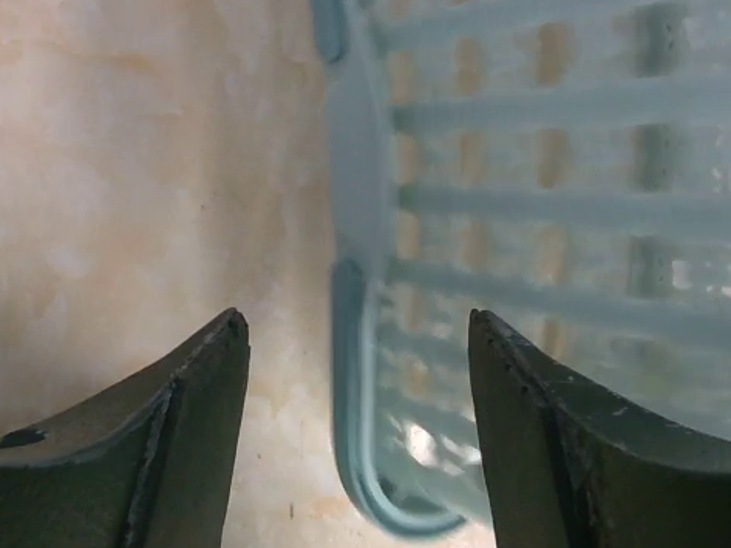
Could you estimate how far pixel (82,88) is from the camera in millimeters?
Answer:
Its depth is about 233 mm.
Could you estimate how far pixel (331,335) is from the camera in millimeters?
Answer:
Its depth is about 282 mm.
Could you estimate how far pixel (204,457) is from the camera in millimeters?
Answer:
Its depth is about 110 mm.
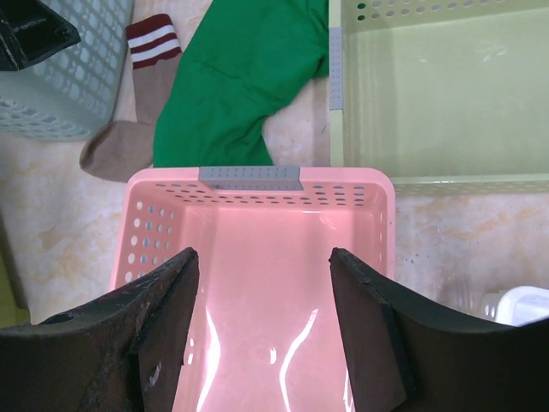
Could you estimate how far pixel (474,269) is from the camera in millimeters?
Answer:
Its depth is about 307 mm.
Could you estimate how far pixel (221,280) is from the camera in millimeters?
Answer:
Its depth is about 328 mm.
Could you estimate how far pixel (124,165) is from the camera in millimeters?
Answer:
Its depth is about 410 mm.
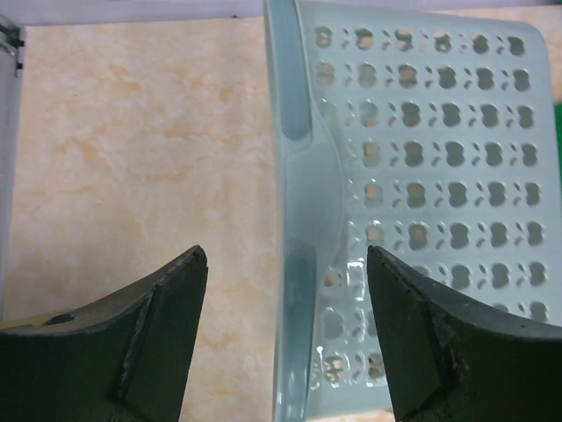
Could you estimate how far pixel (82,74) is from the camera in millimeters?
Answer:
Its depth is about 407 mm.
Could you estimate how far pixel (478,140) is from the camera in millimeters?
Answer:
Its depth is about 186 mm.
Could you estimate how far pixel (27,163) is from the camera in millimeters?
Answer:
Its depth is about 409 mm.
